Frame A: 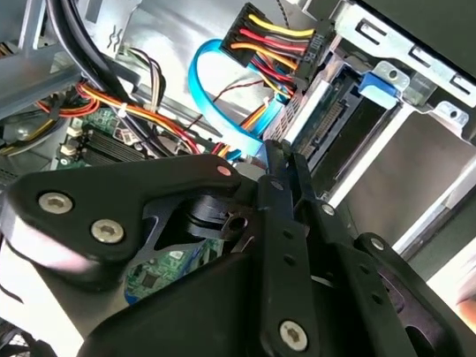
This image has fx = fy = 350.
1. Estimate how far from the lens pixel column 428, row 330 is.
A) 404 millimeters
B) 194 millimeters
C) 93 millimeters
C
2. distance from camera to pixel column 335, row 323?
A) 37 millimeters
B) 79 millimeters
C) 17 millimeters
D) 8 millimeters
B
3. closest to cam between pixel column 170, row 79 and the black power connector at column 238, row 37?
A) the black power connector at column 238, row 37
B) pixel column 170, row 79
A
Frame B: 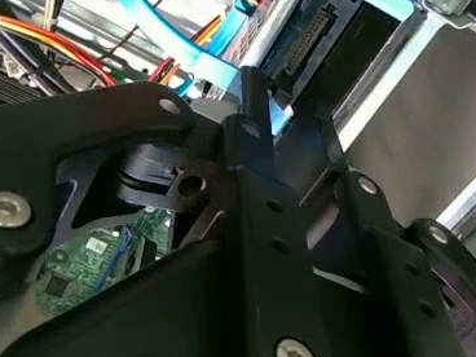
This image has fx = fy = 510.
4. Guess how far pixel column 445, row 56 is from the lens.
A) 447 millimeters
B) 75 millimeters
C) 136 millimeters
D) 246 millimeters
D
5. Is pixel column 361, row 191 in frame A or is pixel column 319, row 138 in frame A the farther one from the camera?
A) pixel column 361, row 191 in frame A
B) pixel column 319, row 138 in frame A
A
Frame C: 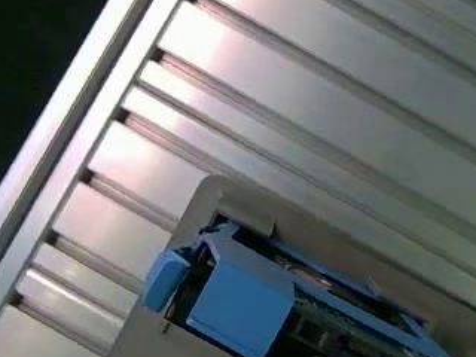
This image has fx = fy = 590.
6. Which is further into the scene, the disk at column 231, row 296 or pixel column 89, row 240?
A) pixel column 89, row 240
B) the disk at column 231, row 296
A
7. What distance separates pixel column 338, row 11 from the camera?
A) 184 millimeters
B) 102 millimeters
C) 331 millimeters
C
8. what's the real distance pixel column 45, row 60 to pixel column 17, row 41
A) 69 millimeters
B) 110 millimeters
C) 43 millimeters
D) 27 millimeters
A
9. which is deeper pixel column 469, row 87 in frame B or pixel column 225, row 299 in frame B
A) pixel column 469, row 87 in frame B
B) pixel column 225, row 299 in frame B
A
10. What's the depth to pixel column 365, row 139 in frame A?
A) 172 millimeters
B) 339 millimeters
A
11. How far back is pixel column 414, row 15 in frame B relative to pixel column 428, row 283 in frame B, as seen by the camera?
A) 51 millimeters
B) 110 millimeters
A
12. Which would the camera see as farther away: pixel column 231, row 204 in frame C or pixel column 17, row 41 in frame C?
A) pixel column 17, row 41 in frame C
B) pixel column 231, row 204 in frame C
A
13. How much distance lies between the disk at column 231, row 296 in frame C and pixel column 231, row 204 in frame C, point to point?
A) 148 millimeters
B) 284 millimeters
A
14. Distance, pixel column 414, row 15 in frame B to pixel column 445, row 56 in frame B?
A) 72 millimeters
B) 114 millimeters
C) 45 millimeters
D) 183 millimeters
B
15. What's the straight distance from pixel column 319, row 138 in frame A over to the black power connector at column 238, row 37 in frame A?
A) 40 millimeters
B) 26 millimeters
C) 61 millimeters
C
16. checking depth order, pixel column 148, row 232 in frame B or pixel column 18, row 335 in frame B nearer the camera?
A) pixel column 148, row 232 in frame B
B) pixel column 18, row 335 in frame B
B
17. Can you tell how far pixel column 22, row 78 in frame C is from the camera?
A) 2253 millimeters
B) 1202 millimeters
B
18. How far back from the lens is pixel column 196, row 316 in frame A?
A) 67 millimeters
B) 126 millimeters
A
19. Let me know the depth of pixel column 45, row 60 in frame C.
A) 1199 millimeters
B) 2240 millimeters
A
